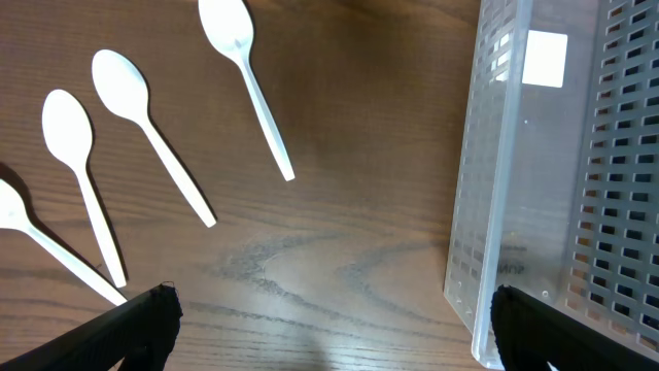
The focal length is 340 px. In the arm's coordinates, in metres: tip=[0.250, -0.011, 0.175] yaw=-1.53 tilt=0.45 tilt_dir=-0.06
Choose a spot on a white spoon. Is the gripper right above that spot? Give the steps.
White spoon: at (67, 127)
Spot straight below the gripper: (318, 223)
Error right in the picture: about -0.206 m
Error up in the picture: about 0.076 m
Picture right, in the arm's axes = (cos(yaw), sin(yaw)) = (cos(-1.53), sin(-1.53)) = (0.041, -0.999)
Picture up, in the arm's axes = (-sin(yaw), cos(yaw)) = (0.999, 0.041)
Move = error right * picture right + error up * picture up = -0.206 * (0.041, -0.999) + 0.076 * (0.999, 0.041) = (0.067, 0.209) m
Target = tip + move = (0.250, -0.011) + (0.067, 0.209) = (0.317, 0.198) m
Distance to move = sqrt(0.067^2 + 0.209^2) = 0.219 m
Lined up (within 0.02 m)? 0.219 >= 0.02, so no
